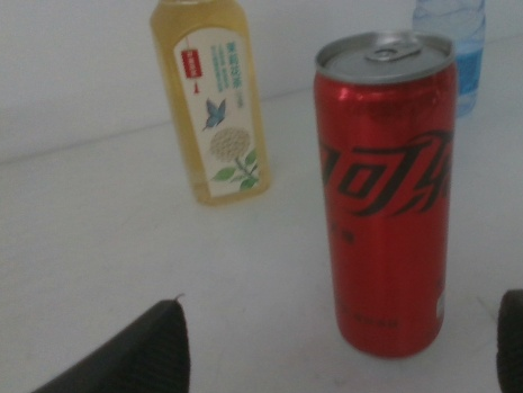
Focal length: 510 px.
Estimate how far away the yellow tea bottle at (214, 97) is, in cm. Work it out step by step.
True size ≈ 5.8 cm
Opposite edges: (171, 105), (257, 90)
Apparent size = sqrt((257 - 171)^2 + (105 - 90)^2) = 87 px
Depth = focal length * true size / apparent size = 510 * 5.8 / 87 = 34.0 cm
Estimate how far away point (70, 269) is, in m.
0.338
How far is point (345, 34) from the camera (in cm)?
57.1
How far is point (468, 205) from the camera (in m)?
0.372
